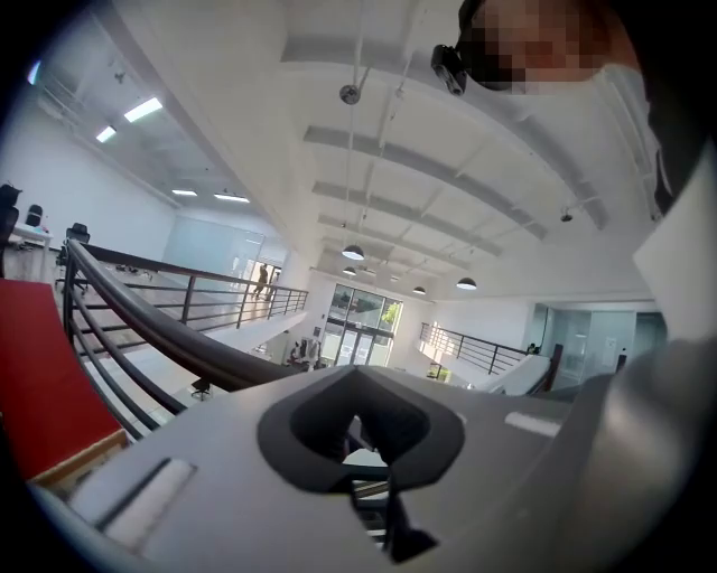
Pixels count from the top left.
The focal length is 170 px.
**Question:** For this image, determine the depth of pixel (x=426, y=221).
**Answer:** 3.685 m, roughly.

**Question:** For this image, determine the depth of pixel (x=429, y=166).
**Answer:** 2.300 m, roughly.

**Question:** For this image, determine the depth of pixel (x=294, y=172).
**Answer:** 2.602 m, roughly.

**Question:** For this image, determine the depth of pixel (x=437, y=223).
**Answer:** 3.691 m, roughly.

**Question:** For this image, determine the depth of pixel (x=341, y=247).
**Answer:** 6.814 m, roughly.

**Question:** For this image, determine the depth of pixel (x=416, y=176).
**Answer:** 2.643 m, roughly.

